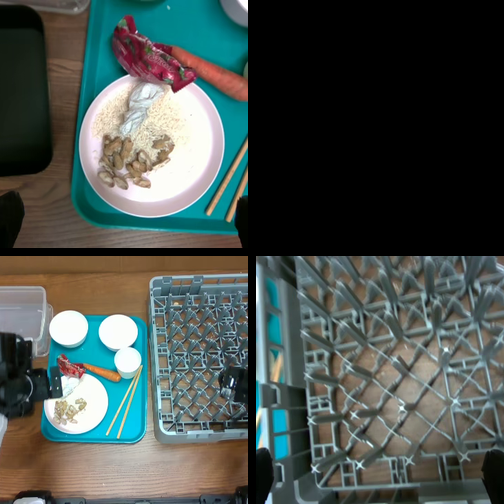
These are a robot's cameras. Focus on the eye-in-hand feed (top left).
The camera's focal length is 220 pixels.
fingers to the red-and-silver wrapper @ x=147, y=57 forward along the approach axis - 169 millimeters
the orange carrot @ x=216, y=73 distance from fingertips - 241 millimeters
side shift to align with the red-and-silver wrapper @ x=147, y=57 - 18 millimeters right
